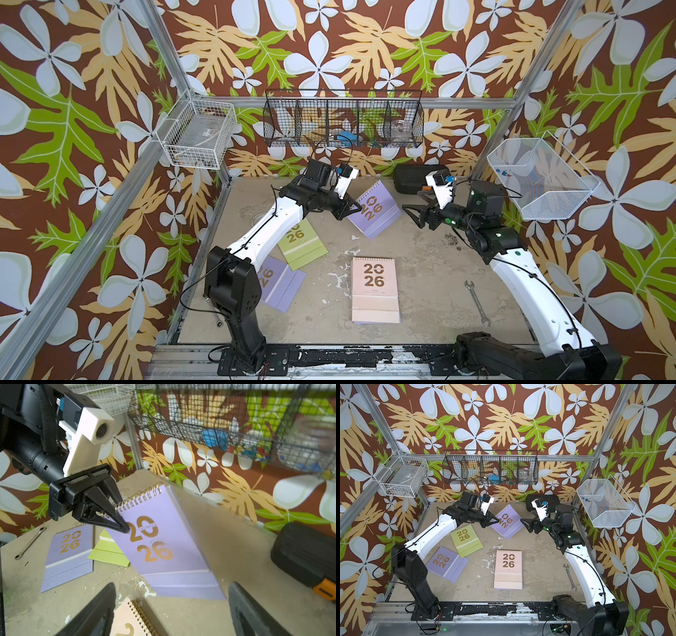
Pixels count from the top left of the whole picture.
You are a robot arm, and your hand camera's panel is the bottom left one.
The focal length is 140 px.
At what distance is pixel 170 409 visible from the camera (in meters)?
0.541

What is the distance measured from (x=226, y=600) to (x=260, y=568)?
0.451ft

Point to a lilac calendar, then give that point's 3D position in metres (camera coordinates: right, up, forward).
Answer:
(162,545), at (-0.008, -0.055, 0.241)

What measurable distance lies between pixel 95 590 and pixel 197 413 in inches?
23.99

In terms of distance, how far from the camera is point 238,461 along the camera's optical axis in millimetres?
466

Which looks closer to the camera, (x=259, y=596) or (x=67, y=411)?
(x=67, y=411)

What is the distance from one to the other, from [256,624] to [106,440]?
229 mm

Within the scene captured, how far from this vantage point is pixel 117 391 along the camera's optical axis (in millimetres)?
569

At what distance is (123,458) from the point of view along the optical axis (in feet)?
2.809

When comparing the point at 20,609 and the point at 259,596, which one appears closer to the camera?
the point at 259,596

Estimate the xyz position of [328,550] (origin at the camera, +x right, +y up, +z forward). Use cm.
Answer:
(40.9, -9.5, 34.9)

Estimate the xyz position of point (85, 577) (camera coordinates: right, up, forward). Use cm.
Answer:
(-25.8, -19.7, 44.7)

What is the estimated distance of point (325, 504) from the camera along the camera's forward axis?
0.354 meters

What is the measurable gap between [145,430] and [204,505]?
482mm

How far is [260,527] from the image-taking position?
517 mm

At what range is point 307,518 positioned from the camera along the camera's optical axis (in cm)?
40.1

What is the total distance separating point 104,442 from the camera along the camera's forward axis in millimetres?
195

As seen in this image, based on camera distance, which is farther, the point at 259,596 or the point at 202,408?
the point at 202,408
